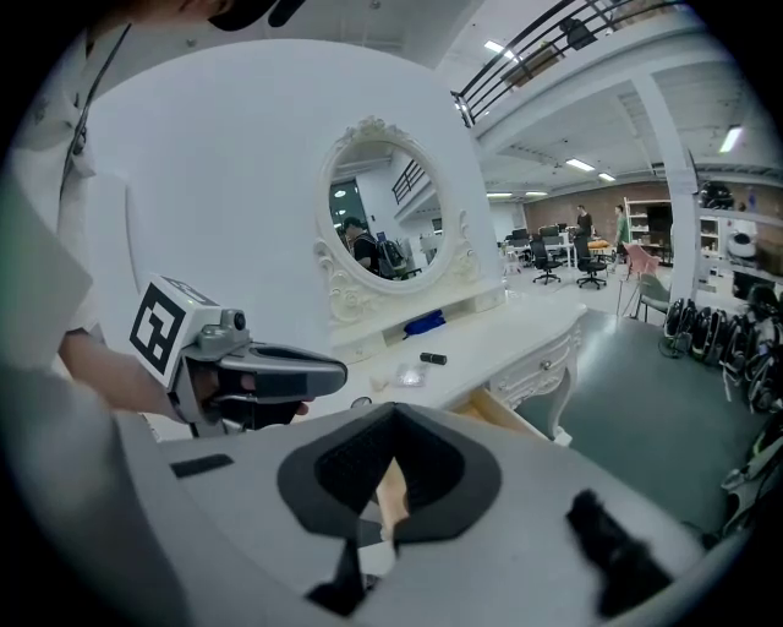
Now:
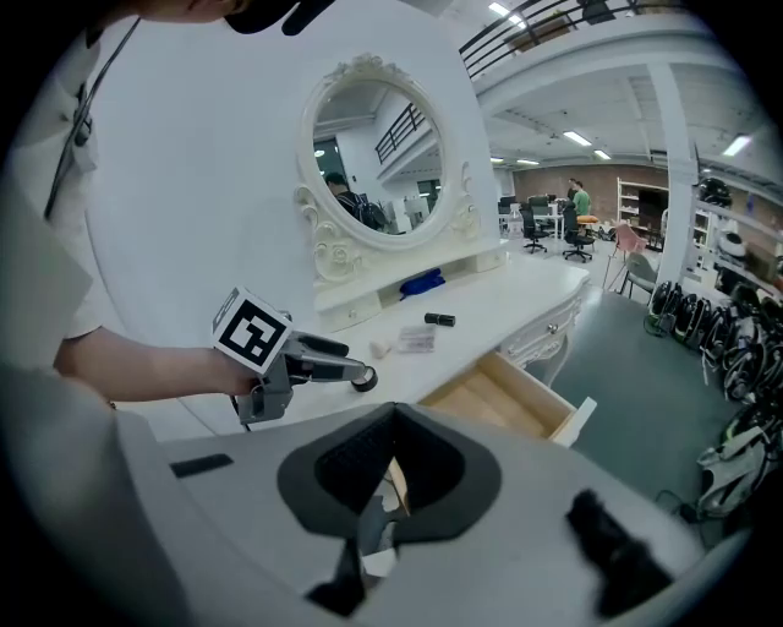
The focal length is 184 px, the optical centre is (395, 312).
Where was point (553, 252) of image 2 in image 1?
[567, 282]
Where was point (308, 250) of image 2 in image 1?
[325, 294]
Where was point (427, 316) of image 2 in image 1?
[422, 355]
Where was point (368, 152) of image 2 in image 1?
[386, 193]
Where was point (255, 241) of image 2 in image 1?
[280, 285]
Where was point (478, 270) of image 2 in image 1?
[477, 310]
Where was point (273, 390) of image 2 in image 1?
moved
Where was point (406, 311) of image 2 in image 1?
[407, 350]
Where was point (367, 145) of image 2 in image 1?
[385, 186]
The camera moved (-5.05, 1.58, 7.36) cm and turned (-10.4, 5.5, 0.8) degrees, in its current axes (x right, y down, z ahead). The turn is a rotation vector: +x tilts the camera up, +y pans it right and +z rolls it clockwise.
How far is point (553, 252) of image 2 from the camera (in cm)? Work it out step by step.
Same point in image 1: (567, 282)
Lens distortion: too large to triangulate
Depth ≈ 322.9 cm
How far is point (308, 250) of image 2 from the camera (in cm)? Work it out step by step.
Same point in image 1: (325, 294)
Lens distortion: small
Corrected for the turn = (325, 294) rotated by (10.4, -5.5, -0.8) degrees = (300, 259)
Disparity in y = 259 - 250 = 9 px, too small to triangulate
Depth ≈ 52.1 cm
